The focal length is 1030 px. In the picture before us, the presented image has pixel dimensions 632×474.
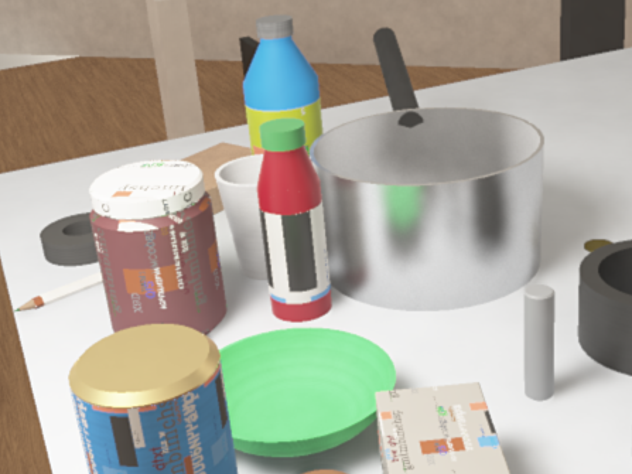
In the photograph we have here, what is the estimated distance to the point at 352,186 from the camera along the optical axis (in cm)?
69.4

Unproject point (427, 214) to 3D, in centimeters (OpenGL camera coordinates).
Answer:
(7.4, 1.5, -68.0)

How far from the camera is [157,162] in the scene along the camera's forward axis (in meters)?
0.716

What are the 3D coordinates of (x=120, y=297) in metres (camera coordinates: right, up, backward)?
(-0.130, -0.041, -0.686)

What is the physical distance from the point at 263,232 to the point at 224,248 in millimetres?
148

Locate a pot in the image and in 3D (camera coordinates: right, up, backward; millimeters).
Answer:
[434, 222], at (79, 9, -683)

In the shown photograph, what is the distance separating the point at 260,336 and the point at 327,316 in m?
0.089

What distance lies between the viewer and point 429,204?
677 mm

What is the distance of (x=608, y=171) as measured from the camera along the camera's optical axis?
91.9 cm

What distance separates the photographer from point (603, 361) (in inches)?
24.71

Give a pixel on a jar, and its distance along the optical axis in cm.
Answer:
(157, 246), 66.3 cm

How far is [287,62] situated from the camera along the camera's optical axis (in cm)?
83.3

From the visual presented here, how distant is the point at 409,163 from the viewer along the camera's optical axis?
84.0 centimetres

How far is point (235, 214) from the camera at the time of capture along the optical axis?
759 mm
